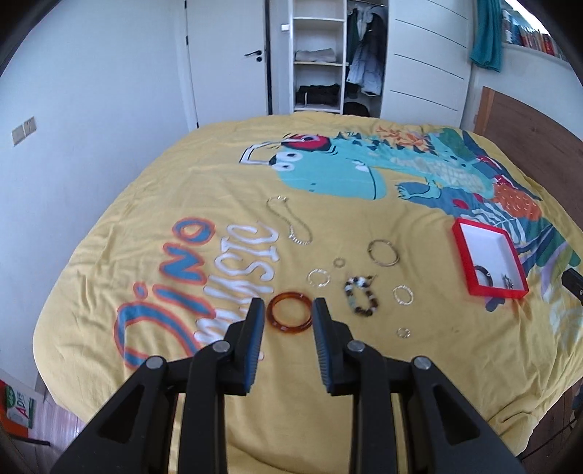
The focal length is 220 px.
Compare the depth of the bedspread at pixel column 218, row 190 and the point at column 270, row 295. Which is farther?

bedspread at pixel column 218, row 190

Compare the depth of the point at column 137, row 142 and the point at column 183, row 304. Which is farther?

point at column 137, row 142

Compare the depth of the point at column 351, row 132 and the point at column 413, row 160. Which is farther?

point at column 351, row 132

Compare the depth of the point at column 302, row 387 and the point at column 228, row 83. Which is farther?

point at column 228, row 83

